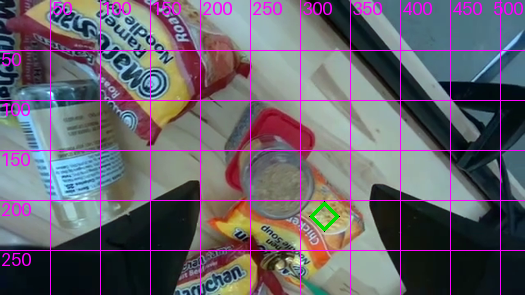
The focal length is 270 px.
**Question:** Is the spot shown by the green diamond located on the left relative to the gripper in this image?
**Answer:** No.

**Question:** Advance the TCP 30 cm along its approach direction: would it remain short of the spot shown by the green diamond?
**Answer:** No.

